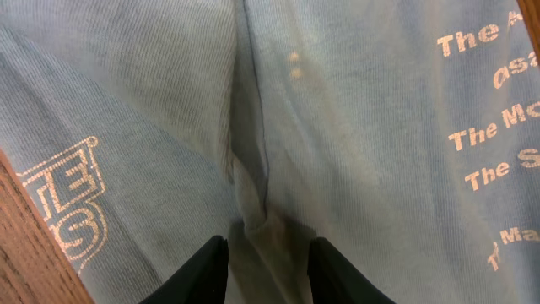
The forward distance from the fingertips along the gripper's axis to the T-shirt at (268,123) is 0.028 meters.
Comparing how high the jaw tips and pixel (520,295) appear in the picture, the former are higher.
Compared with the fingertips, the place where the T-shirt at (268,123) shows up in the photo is higher.
